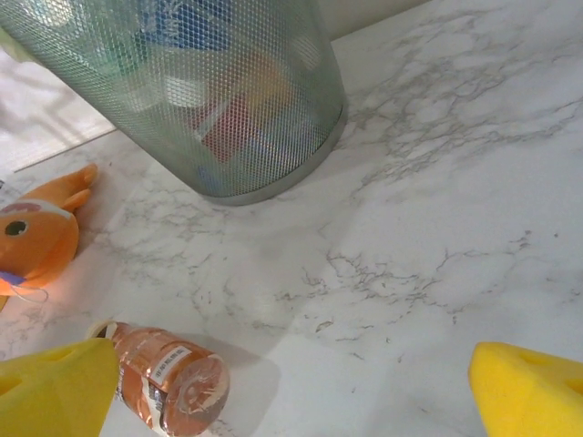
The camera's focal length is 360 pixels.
Locate the blue label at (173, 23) relative to the gripper fingertips. Express the answer as x, y, z in m on the camera axes x right, y down, z forward.
[-0.074, -0.160, 0.129]

The orange plush toy's position minus the fingertip position, in camera axes x right, y down, z forward, units of m: what is it?
[-0.288, -0.029, 0.313]

